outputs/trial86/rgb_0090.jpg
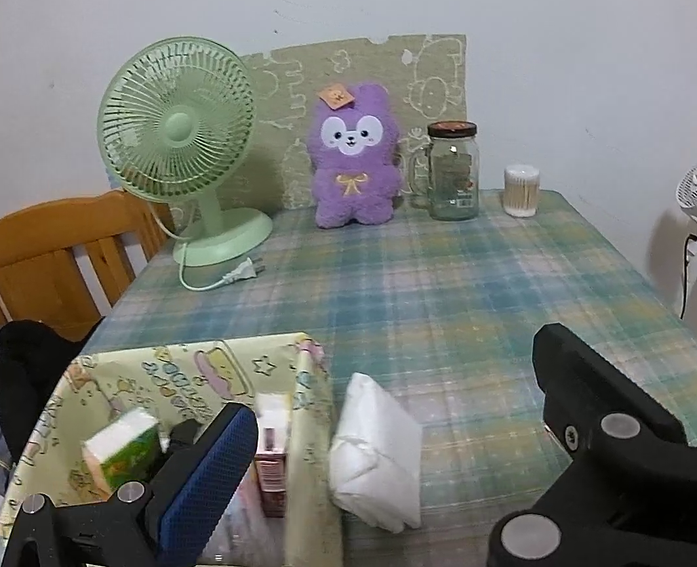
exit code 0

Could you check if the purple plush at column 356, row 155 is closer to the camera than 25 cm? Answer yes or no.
no
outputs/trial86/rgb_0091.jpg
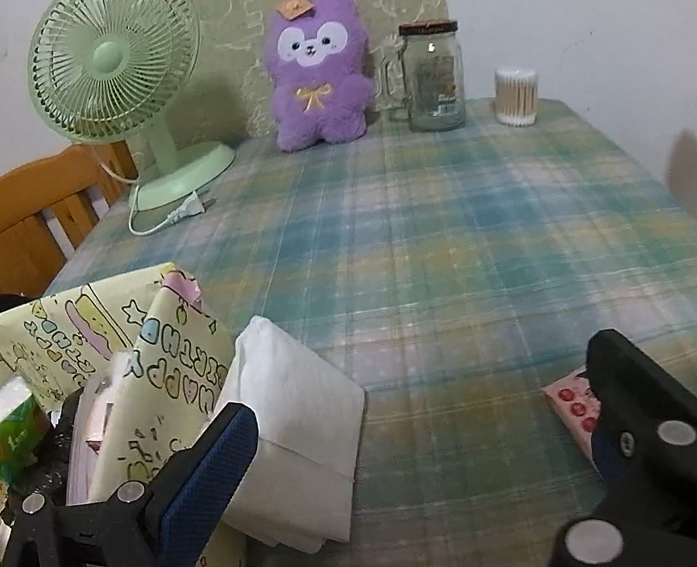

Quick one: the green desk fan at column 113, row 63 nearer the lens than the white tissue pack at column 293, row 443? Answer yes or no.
no
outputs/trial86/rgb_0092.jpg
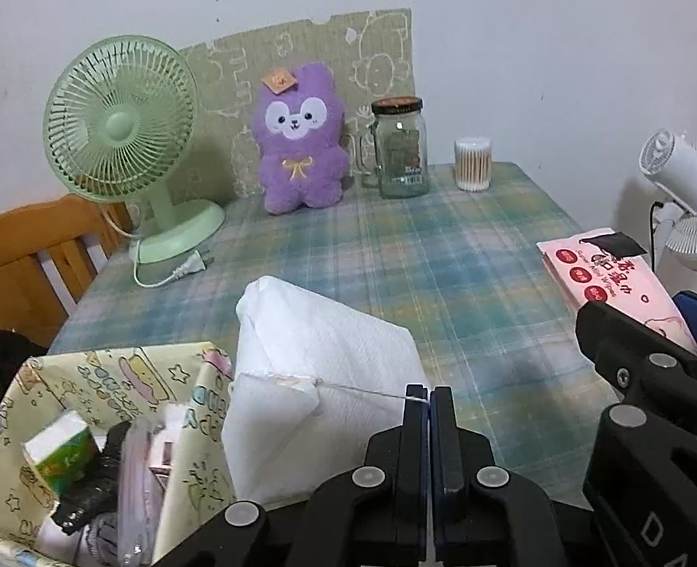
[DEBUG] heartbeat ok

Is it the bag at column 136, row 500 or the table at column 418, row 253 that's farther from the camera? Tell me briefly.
The table is deeper.
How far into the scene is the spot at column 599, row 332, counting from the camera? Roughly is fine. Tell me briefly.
I'd estimate 10 cm.
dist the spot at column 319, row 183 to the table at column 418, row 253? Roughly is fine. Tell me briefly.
approx 21 cm
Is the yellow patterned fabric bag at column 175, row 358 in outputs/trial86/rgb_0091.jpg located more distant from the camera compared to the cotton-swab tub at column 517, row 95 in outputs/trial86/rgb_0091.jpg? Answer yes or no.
no
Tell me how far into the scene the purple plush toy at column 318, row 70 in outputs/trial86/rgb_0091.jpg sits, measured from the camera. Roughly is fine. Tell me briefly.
Its depth is about 45 cm.
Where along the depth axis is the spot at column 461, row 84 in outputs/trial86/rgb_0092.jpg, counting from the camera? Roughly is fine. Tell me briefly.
Somewhere near 59 cm.
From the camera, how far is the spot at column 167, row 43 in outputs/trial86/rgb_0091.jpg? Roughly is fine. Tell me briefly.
Roughly 36 cm from the viewpoint.
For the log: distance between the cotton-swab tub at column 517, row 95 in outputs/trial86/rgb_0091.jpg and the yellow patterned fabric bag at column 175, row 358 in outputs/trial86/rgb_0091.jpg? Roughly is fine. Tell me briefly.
My estimate is 47 cm.
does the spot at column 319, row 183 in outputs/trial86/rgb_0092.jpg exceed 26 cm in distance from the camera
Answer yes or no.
yes
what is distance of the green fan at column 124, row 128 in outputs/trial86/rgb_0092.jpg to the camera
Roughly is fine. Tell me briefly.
Depth: 41 cm.
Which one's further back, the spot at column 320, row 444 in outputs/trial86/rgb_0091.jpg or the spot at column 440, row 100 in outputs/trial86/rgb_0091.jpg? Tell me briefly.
The spot at column 440, row 100 in outputs/trial86/rgb_0091.jpg.
